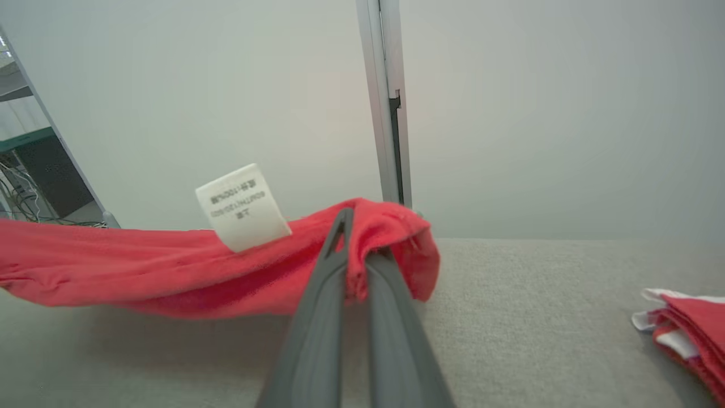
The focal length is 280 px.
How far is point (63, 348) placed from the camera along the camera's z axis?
0.249 m

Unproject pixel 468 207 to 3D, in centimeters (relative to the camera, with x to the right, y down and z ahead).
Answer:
(23.6, 1.5, 60.5)

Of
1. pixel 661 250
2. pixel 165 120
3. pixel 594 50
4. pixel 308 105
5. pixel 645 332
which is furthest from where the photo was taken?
pixel 165 120

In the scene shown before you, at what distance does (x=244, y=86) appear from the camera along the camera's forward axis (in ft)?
1.949

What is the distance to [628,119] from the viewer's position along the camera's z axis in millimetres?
449

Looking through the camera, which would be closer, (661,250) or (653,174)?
(661,250)

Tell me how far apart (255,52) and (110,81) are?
0.426 meters

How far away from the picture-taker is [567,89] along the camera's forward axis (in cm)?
45.5

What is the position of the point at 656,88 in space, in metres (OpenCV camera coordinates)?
(0.475, -0.180, 0.419)

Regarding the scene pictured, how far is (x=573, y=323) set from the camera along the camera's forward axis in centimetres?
20.8

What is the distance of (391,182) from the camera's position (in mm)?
625

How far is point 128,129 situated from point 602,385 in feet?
3.274

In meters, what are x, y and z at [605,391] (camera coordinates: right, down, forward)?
(0.153, 0.119, 0.163)

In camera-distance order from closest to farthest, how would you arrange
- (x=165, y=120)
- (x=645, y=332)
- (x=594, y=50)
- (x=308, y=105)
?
(x=645, y=332)
(x=594, y=50)
(x=308, y=105)
(x=165, y=120)

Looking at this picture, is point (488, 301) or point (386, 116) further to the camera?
point (386, 116)

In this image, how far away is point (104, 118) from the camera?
2.383ft

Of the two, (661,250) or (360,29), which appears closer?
(661,250)

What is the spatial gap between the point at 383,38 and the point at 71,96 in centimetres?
85.5

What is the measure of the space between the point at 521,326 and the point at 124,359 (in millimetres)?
332

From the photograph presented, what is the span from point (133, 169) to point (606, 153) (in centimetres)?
114.2

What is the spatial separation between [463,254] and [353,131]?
0.366m

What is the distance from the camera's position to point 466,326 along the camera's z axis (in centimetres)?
21.9

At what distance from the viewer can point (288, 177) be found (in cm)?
67.6
